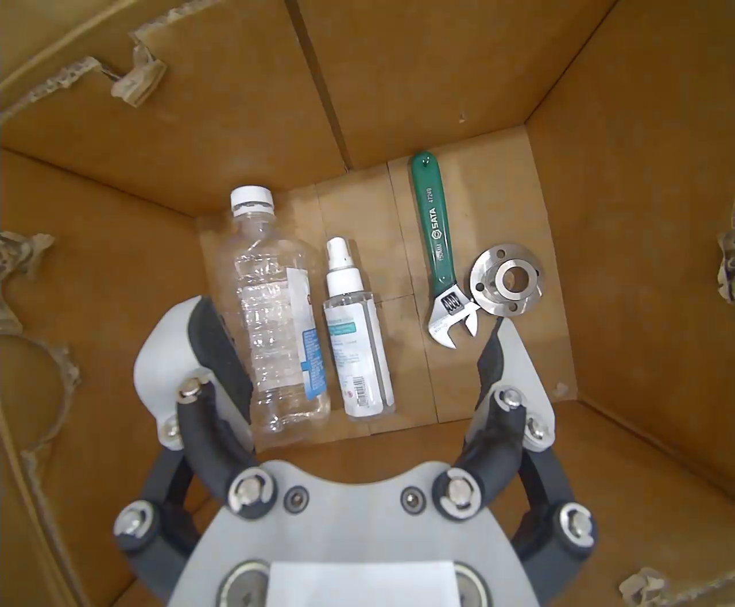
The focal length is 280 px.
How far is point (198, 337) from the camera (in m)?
0.089
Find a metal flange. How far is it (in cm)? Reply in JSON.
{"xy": [505, 280], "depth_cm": 21.7}
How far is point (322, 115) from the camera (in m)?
0.164
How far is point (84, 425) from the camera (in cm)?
12.3
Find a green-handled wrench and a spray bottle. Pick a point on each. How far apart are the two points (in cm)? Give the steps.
Green-handled wrench: pixel (438, 253), depth ~ 21.4 cm
Spray bottle: pixel (350, 338), depth ~ 19.6 cm
Offset across the image ~ 9.3 cm
Depth offset = 21.4 - 19.6 = 1.8 cm
Total distance = sqrt(offset across the image**2 + depth offset**2) = sqrt(9.3**2 + 1.8**2) = 9.5 cm
